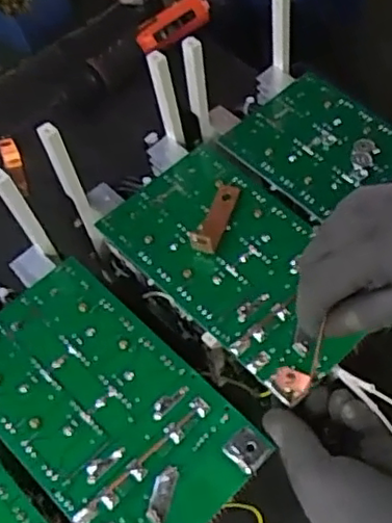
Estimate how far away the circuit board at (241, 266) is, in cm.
52.2
